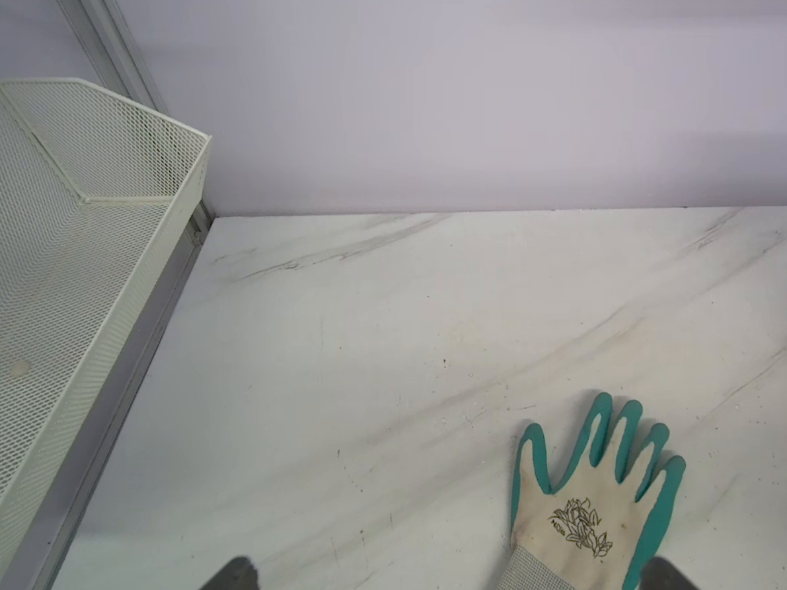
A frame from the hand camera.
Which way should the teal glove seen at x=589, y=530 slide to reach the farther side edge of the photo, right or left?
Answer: Left
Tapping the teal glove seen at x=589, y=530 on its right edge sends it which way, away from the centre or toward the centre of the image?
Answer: Toward the centre
